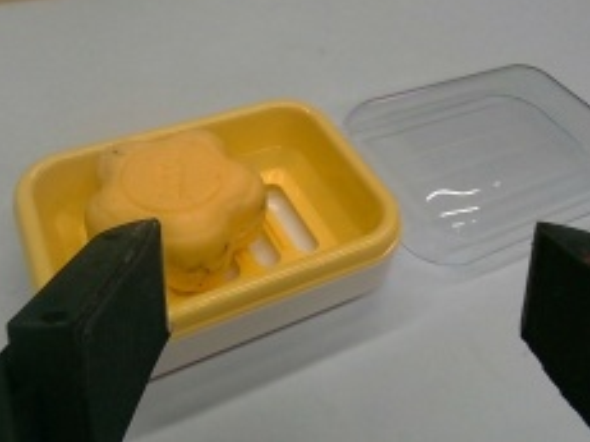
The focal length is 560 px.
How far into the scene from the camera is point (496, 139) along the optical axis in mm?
298

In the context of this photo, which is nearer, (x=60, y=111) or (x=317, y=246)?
(x=317, y=246)

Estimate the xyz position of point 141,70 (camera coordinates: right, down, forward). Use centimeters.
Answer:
(-8.7, -8.6, 31.5)

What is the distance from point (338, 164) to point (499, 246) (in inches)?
3.24

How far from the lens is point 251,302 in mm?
182

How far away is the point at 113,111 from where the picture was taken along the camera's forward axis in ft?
0.948

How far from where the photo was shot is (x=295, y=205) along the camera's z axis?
24.3 centimetres

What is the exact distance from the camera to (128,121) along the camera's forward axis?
0.935 ft

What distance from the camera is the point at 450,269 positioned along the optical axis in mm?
237

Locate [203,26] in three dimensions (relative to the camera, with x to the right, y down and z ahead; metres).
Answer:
(-0.058, -0.123, 0.351)

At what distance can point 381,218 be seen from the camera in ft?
0.675

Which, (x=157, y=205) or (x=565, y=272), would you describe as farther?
(x=157, y=205)

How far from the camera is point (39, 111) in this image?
0.285 metres

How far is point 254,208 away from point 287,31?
0.635ft

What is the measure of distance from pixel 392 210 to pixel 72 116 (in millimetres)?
177

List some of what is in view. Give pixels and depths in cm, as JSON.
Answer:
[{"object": "yellow soap dish", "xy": [312, 192], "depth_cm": 24.5}, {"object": "orange soap", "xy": [177, 192], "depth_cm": 19.1}]

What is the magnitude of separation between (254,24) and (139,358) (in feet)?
1.024

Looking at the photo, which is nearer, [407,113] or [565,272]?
[565,272]
